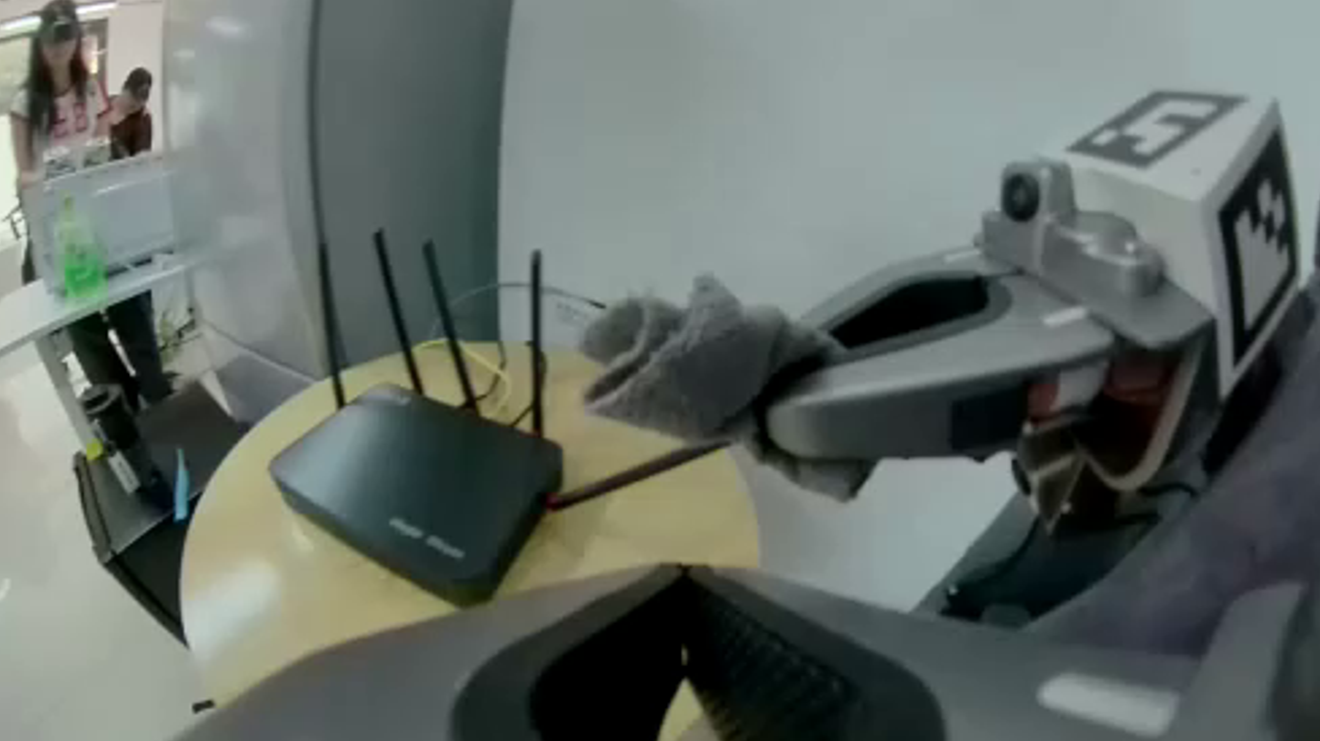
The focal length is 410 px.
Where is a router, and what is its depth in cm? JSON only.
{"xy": [439, 493], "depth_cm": 31.7}
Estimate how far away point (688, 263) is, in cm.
51.2
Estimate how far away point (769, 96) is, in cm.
39.4
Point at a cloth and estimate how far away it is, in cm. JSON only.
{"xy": [685, 371], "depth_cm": 10.4}
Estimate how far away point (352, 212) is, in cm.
47.3
